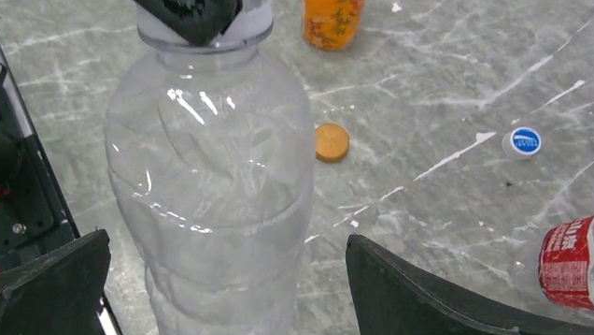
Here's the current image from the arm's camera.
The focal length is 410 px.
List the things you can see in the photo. I can see a large clear container, dark gripper fingers, a small orange disc, a small blue-and-white round item, part of an orange object, part of a red patterned object and a grey marble-patterned surface.
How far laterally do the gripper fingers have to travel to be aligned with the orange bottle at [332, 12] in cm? 9.6 centimetres to the right.
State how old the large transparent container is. I can't tell the container's age from a photo.
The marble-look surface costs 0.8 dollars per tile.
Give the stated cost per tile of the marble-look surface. The stated cost is 0.8 dollars per tile.
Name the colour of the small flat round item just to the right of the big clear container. The small flat round item is orange.
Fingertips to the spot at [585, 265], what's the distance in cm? Around 29.8 centimetres.
